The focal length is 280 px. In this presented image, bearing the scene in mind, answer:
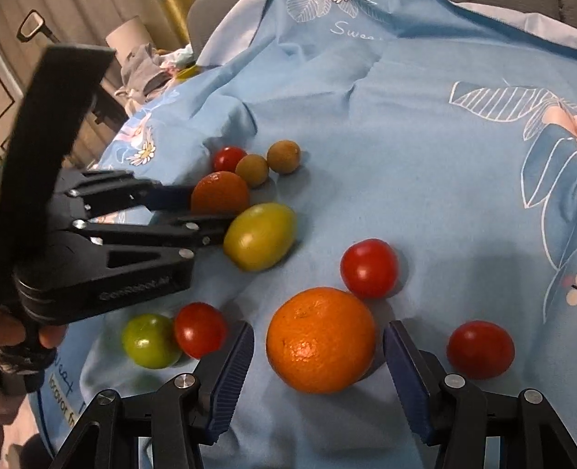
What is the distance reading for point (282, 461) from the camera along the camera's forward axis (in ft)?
0.308

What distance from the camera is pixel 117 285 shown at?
0.099 metres

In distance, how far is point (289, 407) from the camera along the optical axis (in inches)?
4.60

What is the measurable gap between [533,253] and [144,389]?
0.233 m

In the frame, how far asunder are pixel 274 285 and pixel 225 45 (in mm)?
553

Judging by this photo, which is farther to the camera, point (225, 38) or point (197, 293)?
point (225, 38)

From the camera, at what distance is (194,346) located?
0.131m

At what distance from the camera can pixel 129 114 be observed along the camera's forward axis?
61.1 cm

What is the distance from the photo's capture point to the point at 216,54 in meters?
0.510

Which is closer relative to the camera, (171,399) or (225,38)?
(171,399)

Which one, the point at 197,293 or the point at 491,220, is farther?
the point at 197,293

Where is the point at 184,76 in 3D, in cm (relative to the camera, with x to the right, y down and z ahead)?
(-26.9, -39.6, 60.1)

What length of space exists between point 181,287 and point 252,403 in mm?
67

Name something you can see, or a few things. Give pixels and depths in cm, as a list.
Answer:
- small smooth green round fruit (150, 340): 13.6 cm

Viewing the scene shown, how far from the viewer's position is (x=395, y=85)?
0.202 metres

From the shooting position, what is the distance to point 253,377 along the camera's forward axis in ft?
0.435

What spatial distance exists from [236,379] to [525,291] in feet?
0.460

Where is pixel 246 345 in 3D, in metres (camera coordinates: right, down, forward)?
(-0.017, 0.044, 0.106)
